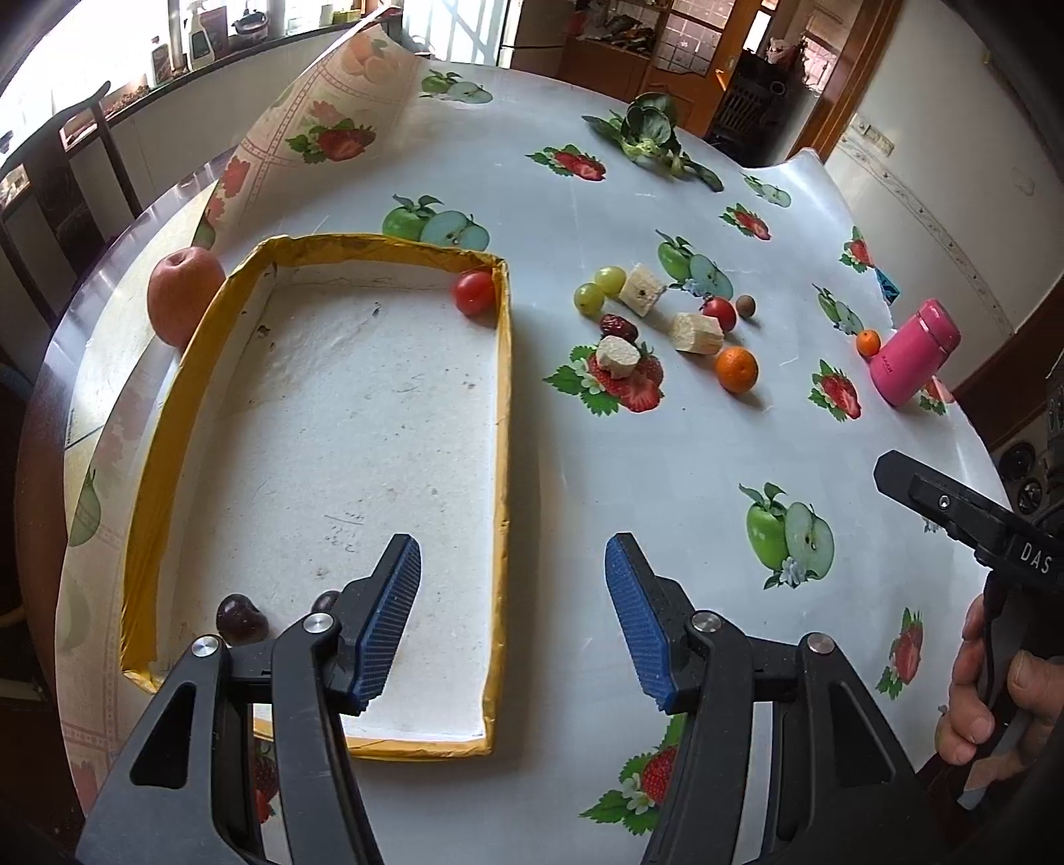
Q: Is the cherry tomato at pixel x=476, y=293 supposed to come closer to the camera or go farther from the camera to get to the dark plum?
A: closer
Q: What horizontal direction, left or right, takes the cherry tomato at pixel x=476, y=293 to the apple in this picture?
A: left
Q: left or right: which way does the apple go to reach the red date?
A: right
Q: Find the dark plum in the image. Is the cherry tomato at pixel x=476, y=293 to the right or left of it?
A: right
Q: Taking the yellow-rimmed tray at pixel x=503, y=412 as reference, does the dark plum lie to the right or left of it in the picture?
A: left
